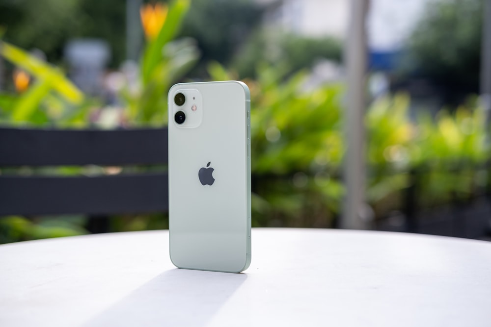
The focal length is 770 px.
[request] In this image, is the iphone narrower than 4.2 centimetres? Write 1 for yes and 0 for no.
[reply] 0
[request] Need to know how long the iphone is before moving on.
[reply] About 14.6 centimetres.
